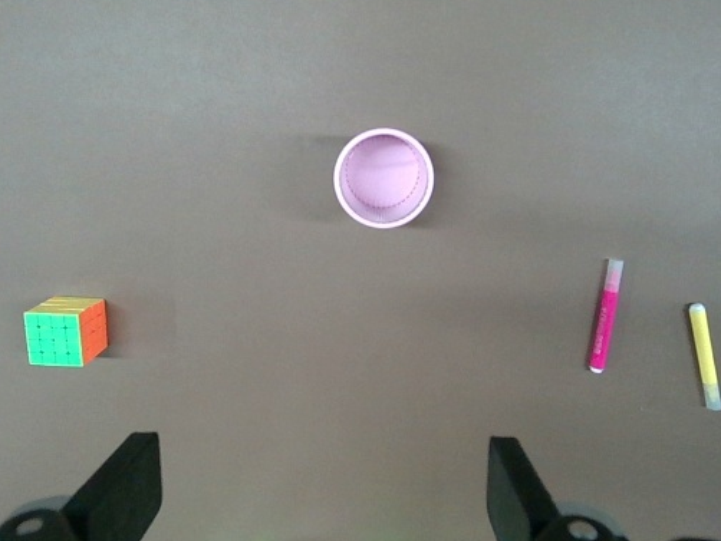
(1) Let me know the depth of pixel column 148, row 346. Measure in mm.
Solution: 643 millimetres.
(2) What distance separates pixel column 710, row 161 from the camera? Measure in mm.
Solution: 583 millimetres.
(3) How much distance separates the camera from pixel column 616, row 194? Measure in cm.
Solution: 59.4 centimetres.
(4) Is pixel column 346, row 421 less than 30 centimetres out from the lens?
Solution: No.
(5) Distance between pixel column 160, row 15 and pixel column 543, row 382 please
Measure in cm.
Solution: 57.7 centimetres.
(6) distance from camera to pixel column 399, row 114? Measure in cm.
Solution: 57.7 centimetres.
